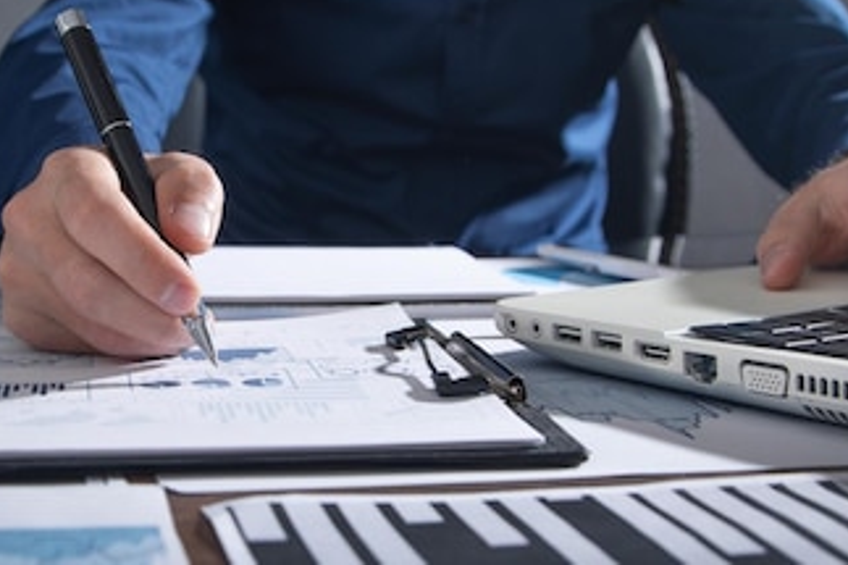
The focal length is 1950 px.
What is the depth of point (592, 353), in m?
0.713
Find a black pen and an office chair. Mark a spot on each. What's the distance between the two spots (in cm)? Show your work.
Black pen: at (122, 143), depth: about 75.6 cm
Office chair: at (631, 156), depth: about 138.5 cm
Difference in the image plane: about 30.9 cm
Depth difference = 138.5 - 75.6 = 62.9 cm
Distance = sqrt(difference in the image plane^2 + depth difference^2) = sqrt(30.9^2 + 62.9^2) = 70.1 cm
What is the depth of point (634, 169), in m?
1.388
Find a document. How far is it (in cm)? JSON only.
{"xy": [350, 274], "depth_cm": 94.5}
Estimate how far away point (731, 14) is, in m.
1.274
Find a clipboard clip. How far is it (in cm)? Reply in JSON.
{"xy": [466, 358], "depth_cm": 69.3}
